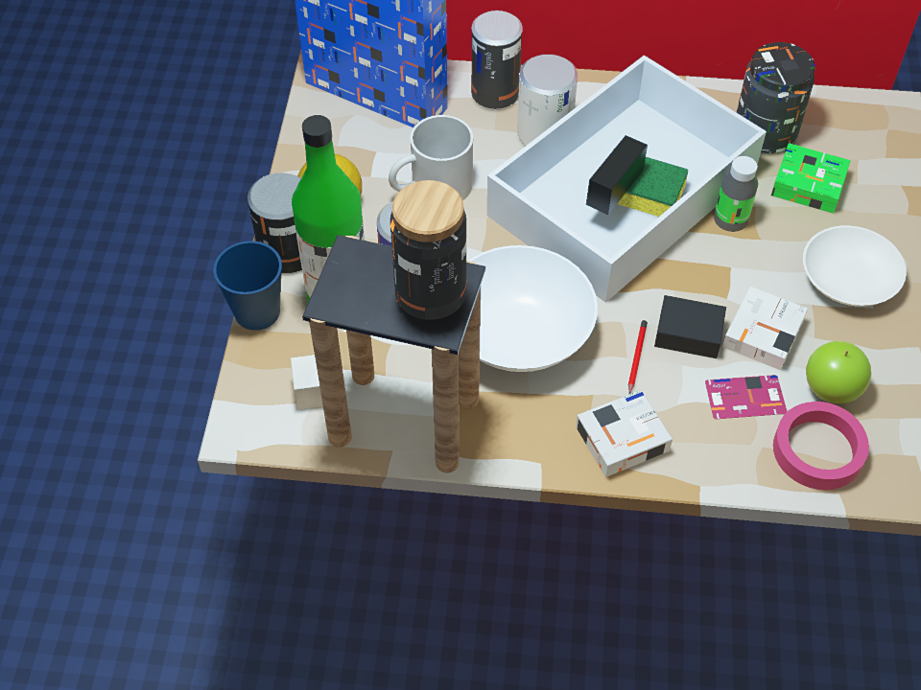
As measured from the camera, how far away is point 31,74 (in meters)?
2.78

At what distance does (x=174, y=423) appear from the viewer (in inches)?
89.42

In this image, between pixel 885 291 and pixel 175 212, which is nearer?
pixel 885 291

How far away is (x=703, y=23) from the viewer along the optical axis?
1922 mm

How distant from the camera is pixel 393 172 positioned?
5.308 feet

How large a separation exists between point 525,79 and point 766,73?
0.30 meters

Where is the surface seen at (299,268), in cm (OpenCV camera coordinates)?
(-19.8, -9.4, 159.9)

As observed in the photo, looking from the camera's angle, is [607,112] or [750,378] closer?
[750,378]

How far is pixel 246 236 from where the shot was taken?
8.256ft

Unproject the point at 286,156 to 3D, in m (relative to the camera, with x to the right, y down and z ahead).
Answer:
(-0.230, -0.249, 1.719)

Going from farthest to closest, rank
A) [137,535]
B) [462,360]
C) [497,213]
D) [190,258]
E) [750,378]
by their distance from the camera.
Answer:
[190,258] > [137,535] > [497,213] > [750,378] > [462,360]

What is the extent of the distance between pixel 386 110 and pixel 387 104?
0.01m

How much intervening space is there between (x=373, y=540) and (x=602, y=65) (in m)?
0.85

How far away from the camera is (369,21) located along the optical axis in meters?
1.64

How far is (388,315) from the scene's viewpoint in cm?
127.1

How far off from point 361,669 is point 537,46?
3.277 feet

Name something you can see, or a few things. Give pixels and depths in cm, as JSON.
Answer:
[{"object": "jar", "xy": [429, 249], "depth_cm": 117.3}]

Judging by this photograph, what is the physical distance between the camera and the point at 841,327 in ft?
5.11
